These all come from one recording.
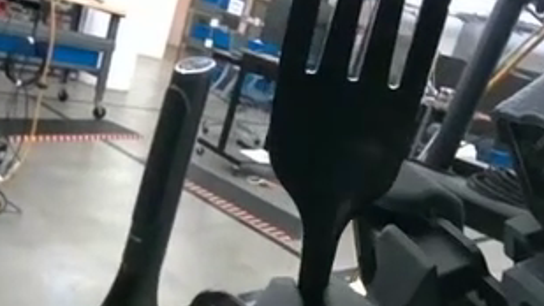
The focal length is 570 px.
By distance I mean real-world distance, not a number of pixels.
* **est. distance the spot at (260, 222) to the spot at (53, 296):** 1.7 metres
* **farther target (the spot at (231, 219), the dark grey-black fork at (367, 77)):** the spot at (231, 219)
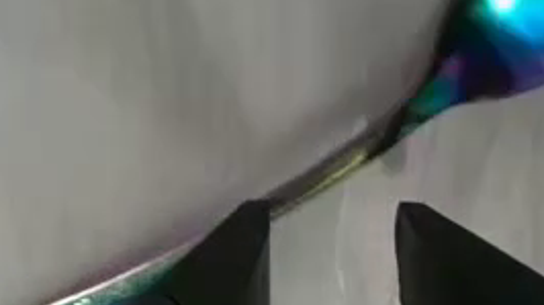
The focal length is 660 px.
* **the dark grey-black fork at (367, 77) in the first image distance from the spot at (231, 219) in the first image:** 3.4 metres
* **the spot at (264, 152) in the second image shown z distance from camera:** 0.1 metres
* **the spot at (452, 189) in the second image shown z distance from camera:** 0.1 metres
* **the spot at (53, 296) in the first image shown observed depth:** 2.1 metres
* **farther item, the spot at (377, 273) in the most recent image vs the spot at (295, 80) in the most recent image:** the spot at (377, 273) in the most recent image
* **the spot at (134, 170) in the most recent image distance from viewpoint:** 0.1 metres
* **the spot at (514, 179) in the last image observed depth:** 0.1 metres
